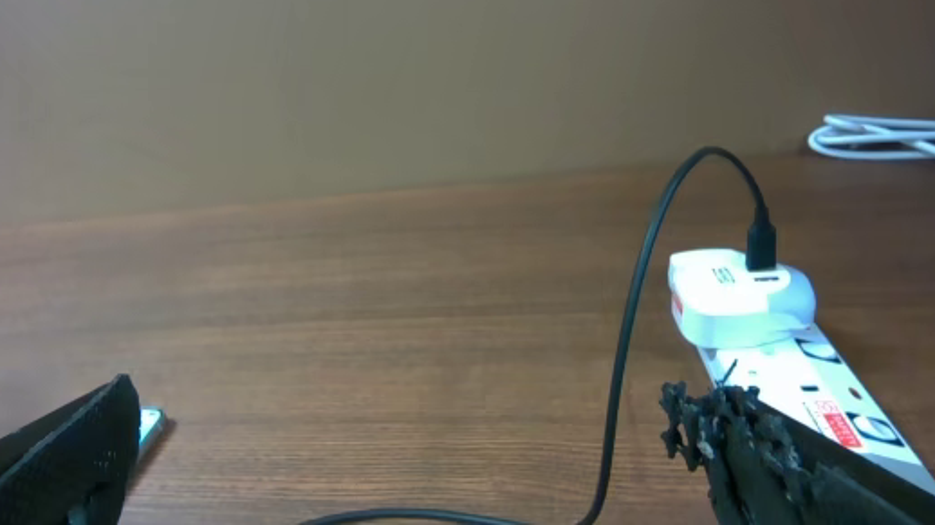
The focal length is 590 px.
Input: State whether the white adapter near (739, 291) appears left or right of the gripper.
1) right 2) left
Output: 1
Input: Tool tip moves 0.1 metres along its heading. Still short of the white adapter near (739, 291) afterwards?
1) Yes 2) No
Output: 1
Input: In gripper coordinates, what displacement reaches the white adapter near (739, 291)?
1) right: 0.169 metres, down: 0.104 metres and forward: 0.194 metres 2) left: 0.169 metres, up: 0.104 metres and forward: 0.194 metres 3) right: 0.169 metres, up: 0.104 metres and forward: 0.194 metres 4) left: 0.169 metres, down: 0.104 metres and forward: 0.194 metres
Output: 1
